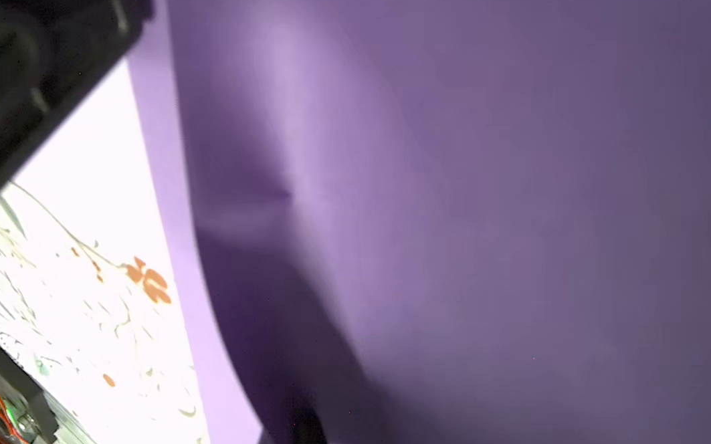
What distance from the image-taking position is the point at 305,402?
0.347 feet

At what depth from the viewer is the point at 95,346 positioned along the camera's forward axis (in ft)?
0.531

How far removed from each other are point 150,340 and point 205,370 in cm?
2.2

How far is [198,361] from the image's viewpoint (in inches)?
4.77

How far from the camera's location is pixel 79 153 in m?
0.096

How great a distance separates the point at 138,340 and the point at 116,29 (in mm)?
103

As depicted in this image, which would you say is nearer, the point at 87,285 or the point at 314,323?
the point at 314,323

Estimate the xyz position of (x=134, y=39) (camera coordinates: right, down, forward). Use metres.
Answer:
(-0.032, -0.025, 0.060)

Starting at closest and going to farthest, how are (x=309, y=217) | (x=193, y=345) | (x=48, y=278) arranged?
(x=309, y=217) < (x=193, y=345) < (x=48, y=278)

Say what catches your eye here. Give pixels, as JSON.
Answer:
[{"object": "paper", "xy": [578, 134]}]

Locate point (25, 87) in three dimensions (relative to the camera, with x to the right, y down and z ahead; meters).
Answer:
(-0.044, -0.017, 0.054)

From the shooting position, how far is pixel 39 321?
0.617 ft

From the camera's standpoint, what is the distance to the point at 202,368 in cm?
12.2

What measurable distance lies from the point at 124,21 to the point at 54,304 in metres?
0.146

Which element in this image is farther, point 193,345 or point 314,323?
point 193,345

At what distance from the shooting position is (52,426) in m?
0.298

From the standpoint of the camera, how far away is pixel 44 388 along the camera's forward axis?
0.266m

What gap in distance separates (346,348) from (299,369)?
0.016m
